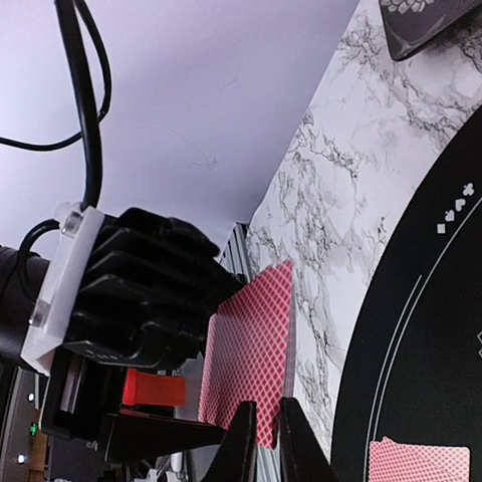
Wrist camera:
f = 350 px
- how far the red-backed playing card at pixel <395, 462> from gripper fingers
I need it in cm.
= 16.7
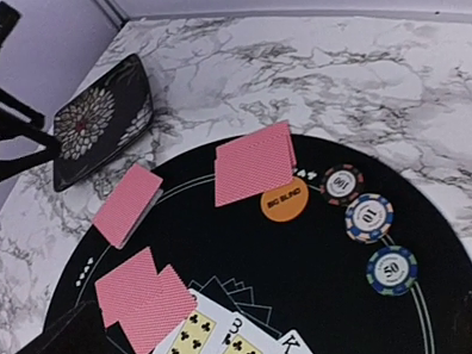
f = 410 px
- how far the red-backed card at pixel <132, 198> from gripper fingers
I need it in cm.
= 40.7
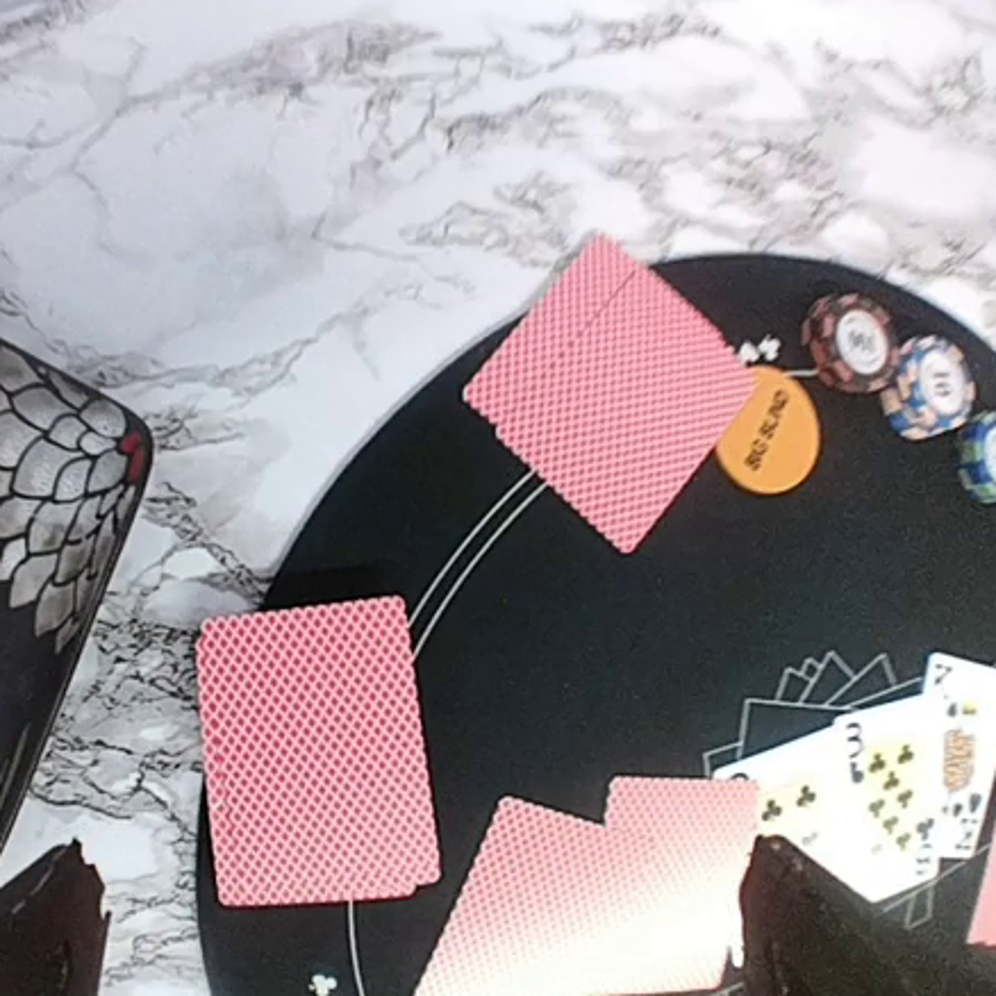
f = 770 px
- how far the red-backed card at pixel <319, 794> from gripper fingers
I need it in cm.
= 14.4
